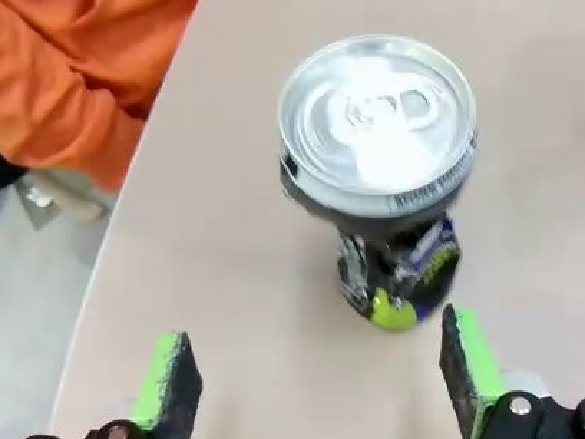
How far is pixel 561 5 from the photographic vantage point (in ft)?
1.013

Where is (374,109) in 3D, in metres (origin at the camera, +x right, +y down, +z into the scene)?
(0.022, -0.029, 0.136)

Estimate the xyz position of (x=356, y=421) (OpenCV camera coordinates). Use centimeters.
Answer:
(2.8, 9.0, 21.9)

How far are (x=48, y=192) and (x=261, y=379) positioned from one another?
123.2 centimetres

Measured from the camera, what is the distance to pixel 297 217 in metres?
0.270

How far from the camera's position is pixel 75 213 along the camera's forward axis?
52.14 inches

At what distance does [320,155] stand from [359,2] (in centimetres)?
24.5

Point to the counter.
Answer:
[222, 253]

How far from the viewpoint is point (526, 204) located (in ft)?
0.821

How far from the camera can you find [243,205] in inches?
10.97

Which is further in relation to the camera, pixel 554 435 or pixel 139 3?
pixel 139 3

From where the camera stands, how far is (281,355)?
0.239m

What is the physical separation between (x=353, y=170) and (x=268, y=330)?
0.440ft

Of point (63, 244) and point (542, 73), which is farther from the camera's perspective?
point (63, 244)

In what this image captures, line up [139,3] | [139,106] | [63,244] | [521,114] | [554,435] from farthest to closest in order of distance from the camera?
[63,244] → [139,106] → [139,3] → [521,114] → [554,435]

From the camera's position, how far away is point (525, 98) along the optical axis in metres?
0.279

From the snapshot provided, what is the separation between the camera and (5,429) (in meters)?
1.109

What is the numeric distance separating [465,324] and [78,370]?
0.668ft
